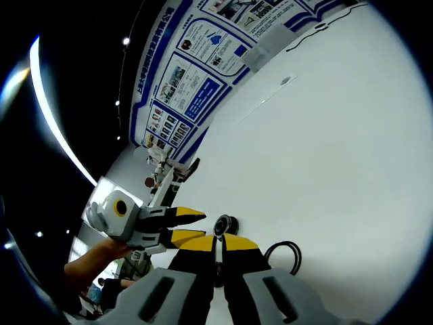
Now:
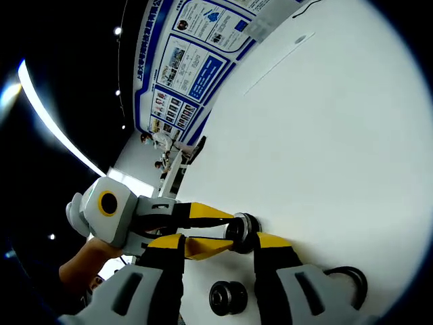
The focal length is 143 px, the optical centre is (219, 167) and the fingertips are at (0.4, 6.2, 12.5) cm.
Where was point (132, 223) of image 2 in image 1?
[136, 223]
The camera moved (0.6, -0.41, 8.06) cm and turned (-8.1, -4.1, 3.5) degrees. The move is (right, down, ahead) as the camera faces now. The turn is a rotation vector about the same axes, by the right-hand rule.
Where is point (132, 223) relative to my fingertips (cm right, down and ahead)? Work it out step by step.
Same point in image 1: (136, 223)
Lens distortion: too large to triangulate
Depth ≈ 13.6 cm
Right of the camera ≈ -10.2 cm
Down from the camera ≈ 6.5 cm
Offset = (right, down, depth) - fingertips = (-10.2, 6.5, 13.6) - (0.4, 6.2, 12.5) = (-10.6, 0.3, 1.1) cm
Would the fingertips close on that exact spot? no
